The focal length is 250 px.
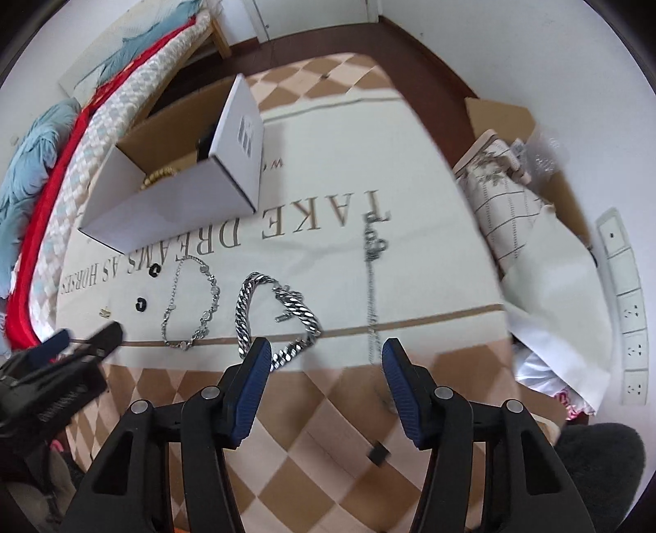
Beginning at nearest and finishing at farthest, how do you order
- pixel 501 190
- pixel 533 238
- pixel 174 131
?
pixel 174 131, pixel 533 238, pixel 501 190

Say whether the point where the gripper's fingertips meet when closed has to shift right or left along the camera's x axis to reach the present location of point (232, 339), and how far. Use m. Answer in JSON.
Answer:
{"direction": "left", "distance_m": 0.068}

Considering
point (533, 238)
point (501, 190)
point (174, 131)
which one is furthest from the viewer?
point (501, 190)

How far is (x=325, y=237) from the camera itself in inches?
7.03

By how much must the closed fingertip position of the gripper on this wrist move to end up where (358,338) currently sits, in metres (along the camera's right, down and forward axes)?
(0.019, 0.001, 0.026)

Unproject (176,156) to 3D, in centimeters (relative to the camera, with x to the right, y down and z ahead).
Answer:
(-17.9, -14.7, 23.8)

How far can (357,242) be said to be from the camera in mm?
174

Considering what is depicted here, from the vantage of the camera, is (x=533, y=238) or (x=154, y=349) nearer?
(x=154, y=349)

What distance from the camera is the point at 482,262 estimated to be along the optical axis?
15.5 cm

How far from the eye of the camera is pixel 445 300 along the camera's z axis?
153 millimetres

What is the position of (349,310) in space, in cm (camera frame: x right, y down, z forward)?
(1.5, 2.0, 16.1)

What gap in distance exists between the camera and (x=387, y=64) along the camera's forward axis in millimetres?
908

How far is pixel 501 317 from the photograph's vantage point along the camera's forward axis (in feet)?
0.467

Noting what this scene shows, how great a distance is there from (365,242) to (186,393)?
0.179 meters

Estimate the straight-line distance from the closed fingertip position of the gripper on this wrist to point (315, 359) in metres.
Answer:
0.032

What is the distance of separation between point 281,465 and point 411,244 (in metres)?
0.180

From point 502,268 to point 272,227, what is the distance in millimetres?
462

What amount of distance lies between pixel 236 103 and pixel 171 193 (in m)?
0.089

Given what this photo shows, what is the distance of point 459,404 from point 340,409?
96 mm

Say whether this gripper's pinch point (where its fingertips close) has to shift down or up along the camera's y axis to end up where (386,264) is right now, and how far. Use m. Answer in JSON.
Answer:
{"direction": "up", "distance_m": 0.046}

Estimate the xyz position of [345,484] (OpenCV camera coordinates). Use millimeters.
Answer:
(12, 137, 127)

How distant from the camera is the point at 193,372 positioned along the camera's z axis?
166 millimetres

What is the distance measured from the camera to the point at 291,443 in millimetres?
142

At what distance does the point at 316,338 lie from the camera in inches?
6.30

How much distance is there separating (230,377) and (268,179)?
0.173 meters

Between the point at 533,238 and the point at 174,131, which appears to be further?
the point at 533,238
